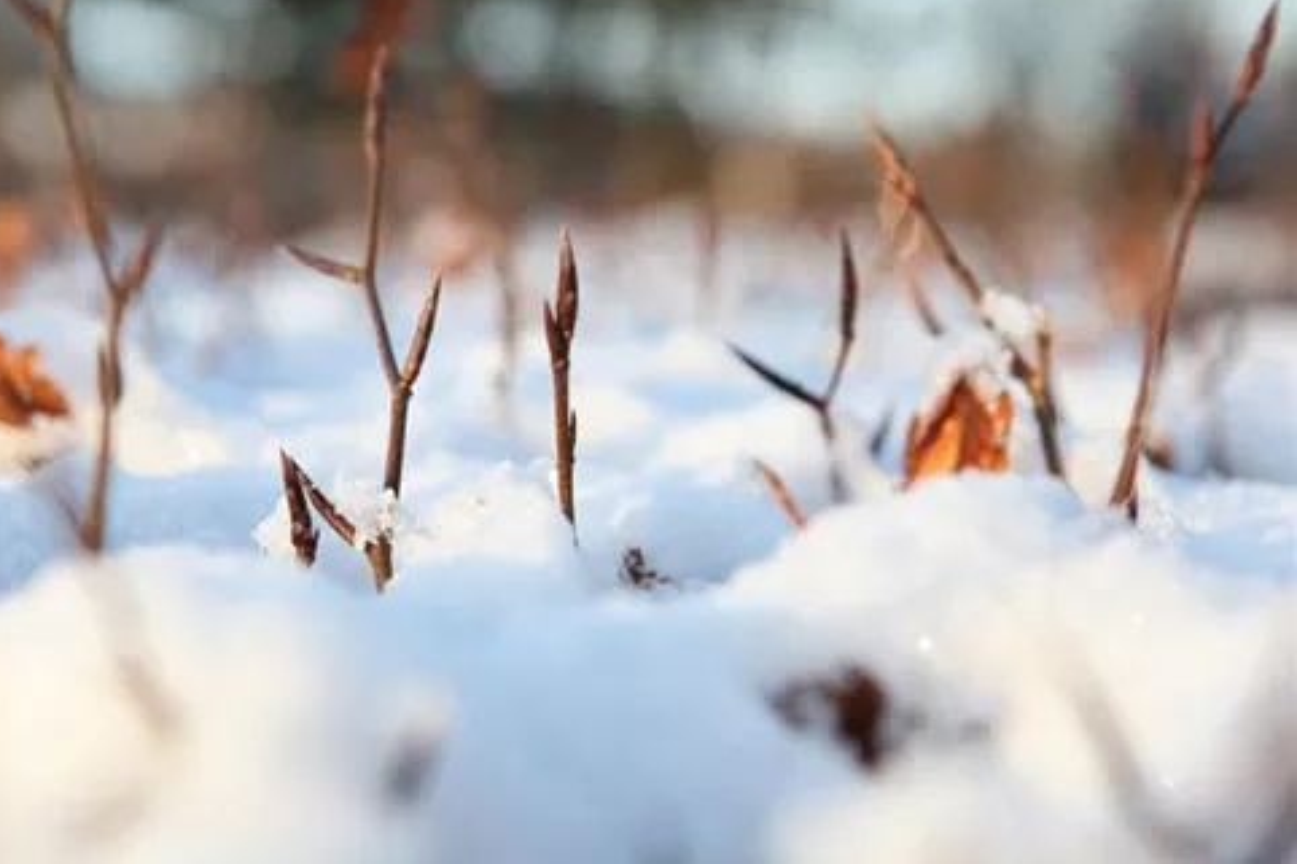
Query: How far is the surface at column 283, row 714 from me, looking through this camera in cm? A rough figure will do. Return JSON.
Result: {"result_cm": 35}
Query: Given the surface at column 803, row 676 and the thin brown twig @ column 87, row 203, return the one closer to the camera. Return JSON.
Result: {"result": "surface at column 803, row 676"}
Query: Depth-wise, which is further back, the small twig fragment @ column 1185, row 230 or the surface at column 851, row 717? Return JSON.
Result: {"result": "small twig fragment @ column 1185, row 230"}
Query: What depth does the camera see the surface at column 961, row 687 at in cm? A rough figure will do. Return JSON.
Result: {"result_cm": 39}
